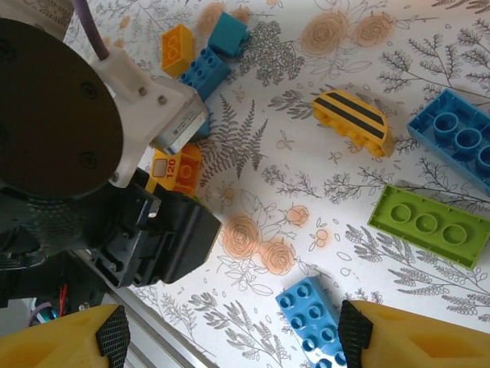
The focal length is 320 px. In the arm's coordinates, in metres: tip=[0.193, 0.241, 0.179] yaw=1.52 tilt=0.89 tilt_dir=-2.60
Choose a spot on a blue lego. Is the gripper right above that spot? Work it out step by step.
Blue lego: pixel (318, 323)
Where the gripper would land: (365, 294)
Offset right in the picture: about -0.030 m
Offset up in the picture: about -0.019 m
Picture right, in the arm's axes = (cos(yaw), sin(yaw)) = (cos(1.52), sin(1.52)) = (0.051, 0.999)
Picture up, in the arm's axes = (-sin(yaw), cos(yaw)) = (-0.999, 0.051)
Move = offset right * picture right + offset up * picture up = -0.030 * (0.051, 0.999) + (-0.019) * (-0.999, 0.051) = (0.017, -0.031) m
Target = tip + move = (0.193, 0.241) + (0.017, -0.031) = (0.210, 0.210) m
Distance to move = sqrt(0.017^2 + (-0.031)^2) = 0.035 m
Lined up (within 0.02 m)? 0.035 >= 0.02, so no
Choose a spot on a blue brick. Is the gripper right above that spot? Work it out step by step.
Blue brick: pixel (457, 133)
Where the gripper would land: (365, 294)
Offset right in the picture: about 0.070 m
Offset up in the picture: about 0.095 m
Picture right, in the arm's axes = (cos(yaw), sin(yaw)) = (cos(1.52), sin(1.52)) = (0.051, 0.999)
Picture up, in the arm's axes = (-sin(yaw), cos(yaw)) = (-0.999, 0.051)
Move = offset right * picture right + offset up * picture up = 0.070 * (0.051, 0.999) + 0.095 * (-0.999, 0.051) = (-0.091, 0.075) m
Target = tip + move = (0.193, 0.241) + (-0.091, 0.075) = (0.102, 0.316) m
Distance to move = sqrt((-0.091)^2 + 0.075^2) = 0.118 m
Lined up (within 0.02 m)? 0.118 >= 0.02, so no
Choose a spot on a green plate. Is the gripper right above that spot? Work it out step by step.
Green plate: pixel (428, 224)
Where the gripper would land: (365, 294)
Offset right in the picture: about 0.046 m
Offset up in the picture: about 0.043 m
Picture right, in the arm's axes = (cos(yaw), sin(yaw)) = (cos(1.52), sin(1.52)) = (0.051, 0.999)
Picture up, in the arm's axes = (-sin(yaw), cos(yaw)) = (-0.999, 0.051)
Move = offset right * picture right + offset up * picture up = 0.046 * (0.051, 0.999) + 0.043 * (-0.999, 0.051) = (-0.041, 0.048) m
Target = tip + move = (0.193, 0.241) + (-0.041, 0.048) = (0.152, 0.289) m
Distance to move = sqrt((-0.041)^2 + 0.048^2) = 0.063 m
Lined up (within 0.02 m)? 0.063 >= 0.02, so no
